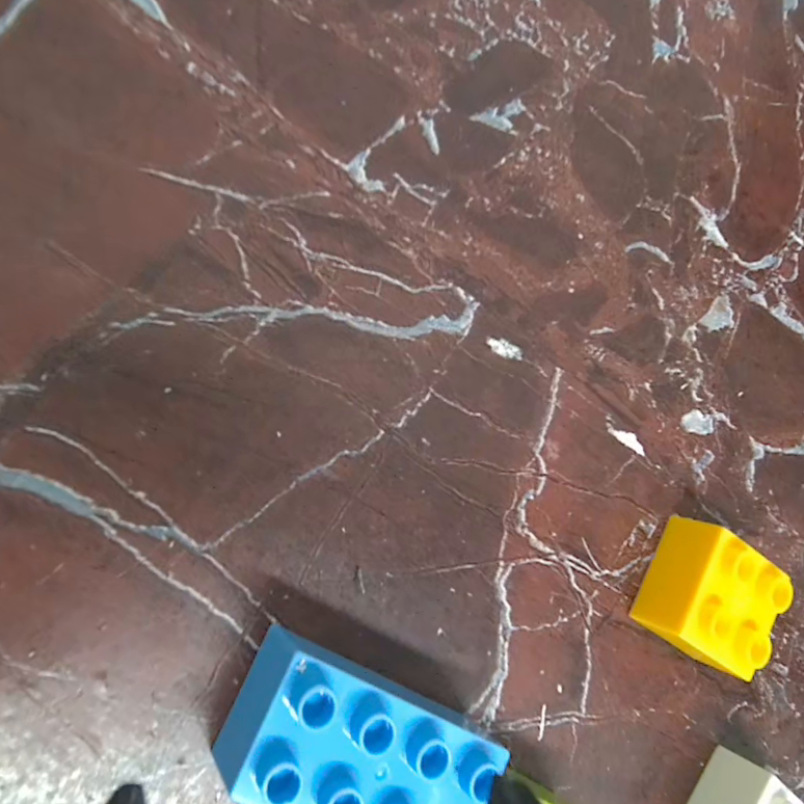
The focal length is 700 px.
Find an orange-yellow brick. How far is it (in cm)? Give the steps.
Pixel: (711, 603)
Opposite edges: (690, 655), (740, 539)
Span in the image = sqrt((740 - 690)^2 + (655 - 539)^2) = 126 px
Real span: about 3.3 cm
Distance from the camera = focal length * real span / span in the image = 700 * 3.3 / 126 = 18.3 cm
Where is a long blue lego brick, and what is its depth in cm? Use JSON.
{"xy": [337, 749], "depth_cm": 15.3}
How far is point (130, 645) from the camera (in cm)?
15.5
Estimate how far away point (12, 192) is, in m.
0.143
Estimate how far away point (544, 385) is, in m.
0.192
